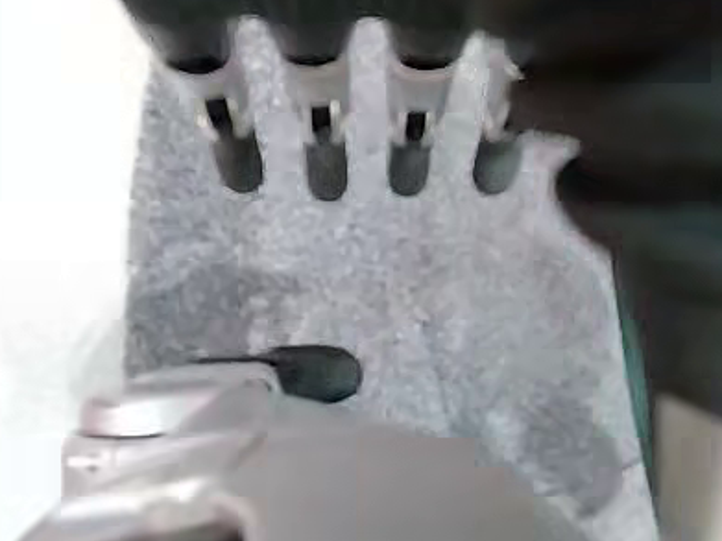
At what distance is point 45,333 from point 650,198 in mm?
710

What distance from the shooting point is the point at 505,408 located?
703 mm

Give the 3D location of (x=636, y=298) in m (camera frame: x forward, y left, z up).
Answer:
(0.061, -0.029, -0.003)

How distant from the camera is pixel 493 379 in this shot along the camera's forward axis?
0.704 metres

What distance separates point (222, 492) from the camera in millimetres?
180

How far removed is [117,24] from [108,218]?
0.712 feet

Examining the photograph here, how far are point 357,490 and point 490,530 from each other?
39mm

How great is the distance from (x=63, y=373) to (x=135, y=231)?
177 mm

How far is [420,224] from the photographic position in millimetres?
708

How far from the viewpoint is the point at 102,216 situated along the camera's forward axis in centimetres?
66.8

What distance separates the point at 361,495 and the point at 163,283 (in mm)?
563

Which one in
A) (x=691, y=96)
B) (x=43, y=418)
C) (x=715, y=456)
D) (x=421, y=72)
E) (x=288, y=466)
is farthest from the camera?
(x=43, y=418)

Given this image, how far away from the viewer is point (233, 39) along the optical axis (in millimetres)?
99

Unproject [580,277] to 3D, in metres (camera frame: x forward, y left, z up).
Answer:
(0.731, -0.274, -0.010)

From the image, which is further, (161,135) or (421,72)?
(161,135)

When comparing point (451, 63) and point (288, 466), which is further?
point (288, 466)

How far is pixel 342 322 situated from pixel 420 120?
1.806ft

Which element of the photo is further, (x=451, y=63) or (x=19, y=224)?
(x=19, y=224)

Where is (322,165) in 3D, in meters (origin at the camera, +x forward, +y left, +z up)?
(0.175, 0.012, 0.031)

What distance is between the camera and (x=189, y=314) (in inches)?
26.37

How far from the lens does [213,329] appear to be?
2.201ft

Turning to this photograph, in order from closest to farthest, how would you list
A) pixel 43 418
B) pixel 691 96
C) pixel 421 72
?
pixel 691 96
pixel 421 72
pixel 43 418

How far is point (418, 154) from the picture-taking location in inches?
6.74
